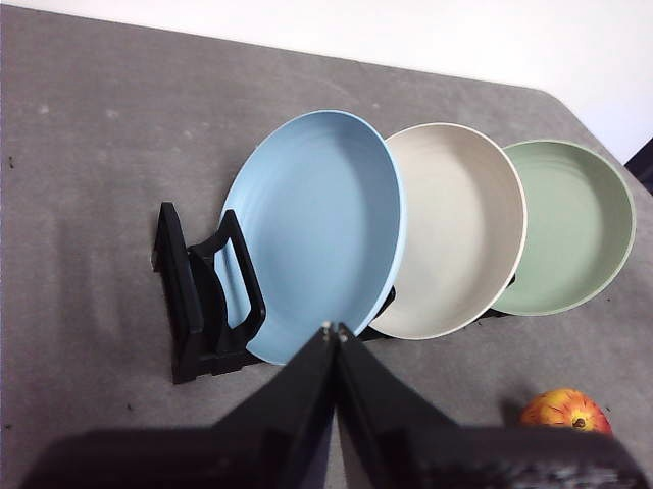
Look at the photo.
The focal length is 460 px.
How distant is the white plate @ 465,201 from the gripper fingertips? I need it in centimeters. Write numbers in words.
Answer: Thirty-one centimetres.
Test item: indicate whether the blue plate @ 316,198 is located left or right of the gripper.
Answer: Left.
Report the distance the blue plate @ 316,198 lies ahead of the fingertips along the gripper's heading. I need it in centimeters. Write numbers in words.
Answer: Twenty-six centimetres.
